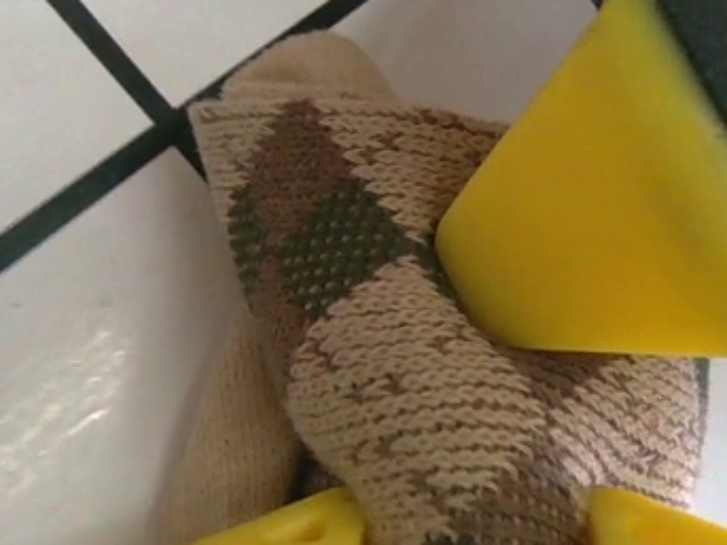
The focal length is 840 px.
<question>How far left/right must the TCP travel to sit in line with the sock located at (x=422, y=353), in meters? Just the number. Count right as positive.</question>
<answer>-0.005</answer>
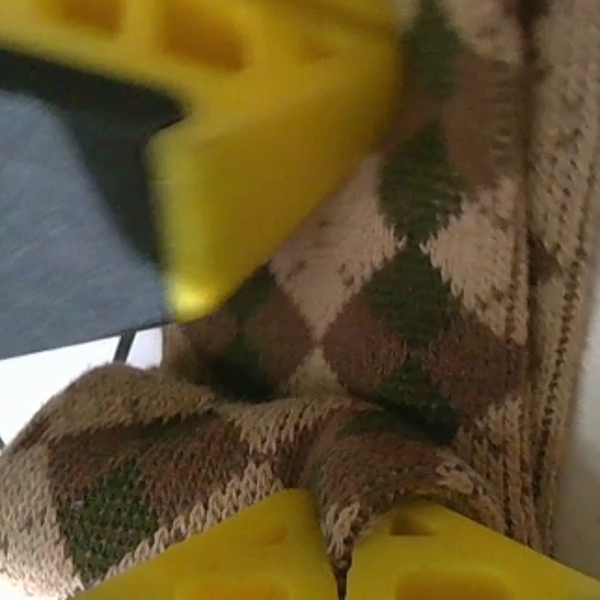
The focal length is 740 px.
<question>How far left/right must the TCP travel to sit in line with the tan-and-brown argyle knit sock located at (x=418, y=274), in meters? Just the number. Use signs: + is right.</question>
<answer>+0.010</answer>
